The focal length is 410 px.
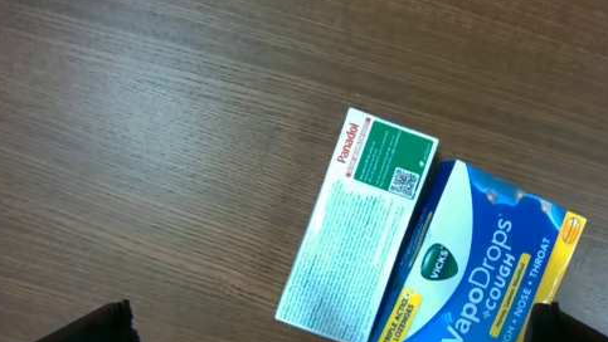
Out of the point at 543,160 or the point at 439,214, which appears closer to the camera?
the point at 439,214

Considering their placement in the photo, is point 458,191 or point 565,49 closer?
point 458,191

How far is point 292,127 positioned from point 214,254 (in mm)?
87

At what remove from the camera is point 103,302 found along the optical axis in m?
0.240

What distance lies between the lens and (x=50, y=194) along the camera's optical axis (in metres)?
0.243

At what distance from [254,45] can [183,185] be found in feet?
0.303

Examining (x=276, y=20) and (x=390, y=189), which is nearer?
(x=390, y=189)

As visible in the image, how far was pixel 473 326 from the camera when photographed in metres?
0.207

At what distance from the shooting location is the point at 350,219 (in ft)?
0.704

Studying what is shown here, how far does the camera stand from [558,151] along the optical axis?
0.240 meters

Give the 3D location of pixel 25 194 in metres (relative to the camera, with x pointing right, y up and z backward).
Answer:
(-0.159, -0.014, -0.243)

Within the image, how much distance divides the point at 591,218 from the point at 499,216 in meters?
0.077

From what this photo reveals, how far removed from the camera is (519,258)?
20.9cm

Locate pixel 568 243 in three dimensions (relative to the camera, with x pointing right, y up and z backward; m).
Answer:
(0.144, -0.039, -0.211)

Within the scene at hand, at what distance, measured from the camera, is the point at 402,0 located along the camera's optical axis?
246 millimetres

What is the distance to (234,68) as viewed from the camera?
0.806ft

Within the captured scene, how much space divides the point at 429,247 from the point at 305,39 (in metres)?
0.140

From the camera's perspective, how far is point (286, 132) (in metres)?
0.243

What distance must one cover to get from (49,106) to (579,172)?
319 millimetres

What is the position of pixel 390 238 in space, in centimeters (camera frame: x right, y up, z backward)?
(4.6, -3.6, -21.2)

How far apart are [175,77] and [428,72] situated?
150 millimetres
